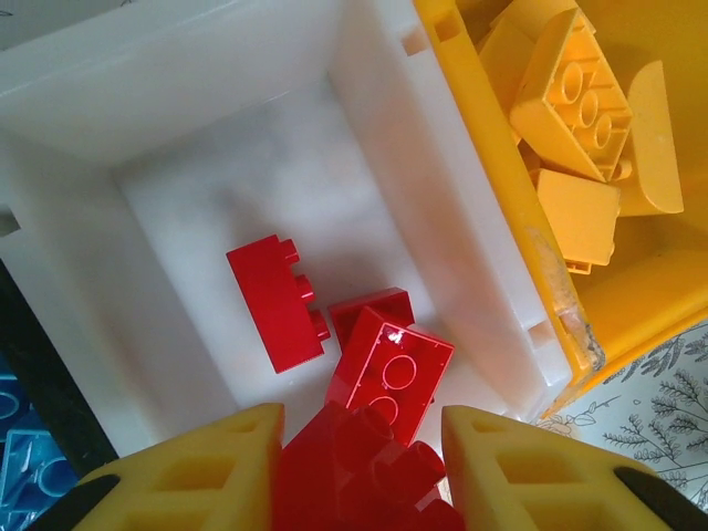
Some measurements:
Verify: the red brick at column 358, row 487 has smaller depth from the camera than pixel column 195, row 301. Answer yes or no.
Yes
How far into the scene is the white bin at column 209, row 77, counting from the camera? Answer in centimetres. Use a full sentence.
The distance from the camera to the white bin at column 209, row 77 is 13.5 centimetres.
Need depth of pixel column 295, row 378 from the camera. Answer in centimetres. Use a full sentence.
Seen from the camera, pixel column 295, row 378 lies at a depth of 18.9 centimetres.
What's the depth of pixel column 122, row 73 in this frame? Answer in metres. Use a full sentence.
In camera coordinates, pixel column 122, row 73 has a depth of 0.110 metres.
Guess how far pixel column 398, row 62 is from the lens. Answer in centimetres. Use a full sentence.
Pixel column 398, row 62 is at a depth of 11.8 centimetres.
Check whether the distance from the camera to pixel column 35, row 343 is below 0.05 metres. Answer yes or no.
No
